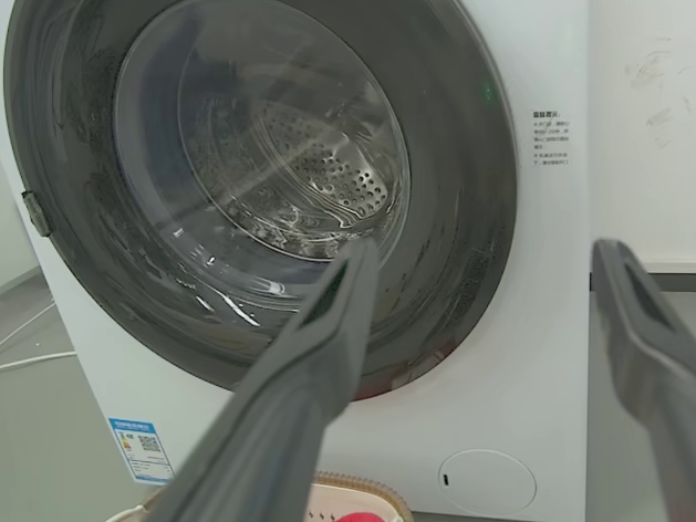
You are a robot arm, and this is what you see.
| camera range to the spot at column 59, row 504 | 88.8 centimetres |
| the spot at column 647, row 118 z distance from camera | 91.2 centimetres |
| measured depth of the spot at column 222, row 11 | 49.6 centimetres |
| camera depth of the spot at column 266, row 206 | 61.6 centimetres |
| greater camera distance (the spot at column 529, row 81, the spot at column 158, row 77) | the spot at column 158, row 77 |
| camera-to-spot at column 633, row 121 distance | 92.5 centimetres |
